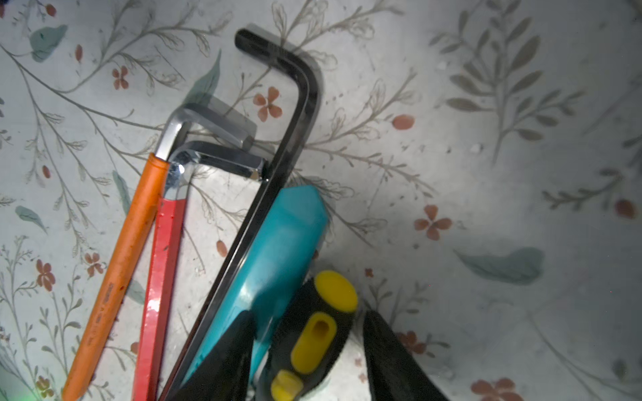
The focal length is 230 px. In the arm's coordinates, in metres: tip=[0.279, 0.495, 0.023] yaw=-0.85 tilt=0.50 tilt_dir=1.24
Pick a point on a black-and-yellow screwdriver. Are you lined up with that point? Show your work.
Black-and-yellow screwdriver: at (315, 333)
Where the gripper would land: (306, 323)
Error right in the picture ≈ 0.006 m
Error up in the picture ≈ 0.005 m, after correcting for the viewing angle (in raw pixels, the point is below the landing spot)
Picture right, in the arm's axes = (cos(yaw), sin(yaw)) = (cos(-0.85), sin(-0.85)) = (0.660, -0.751)
Picture up, in the arm's axes = (-sin(yaw), cos(yaw)) = (0.751, 0.660)
Move = error right * picture right + error up * picture up = 0.006 * (0.660, -0.751) + 0.005 * (0.751, 0.660) = (0.008, -0.001) m
Target = tip + move = (0.279, 0.495) + (0.008, -0.001) = (0.287, 0.494) m
Distance to move = sqrt(0.008^2 + (-0.001)^2) = 0.008 m
Lined up (within 0.02 m)? 0.008 < 0.02, so yes
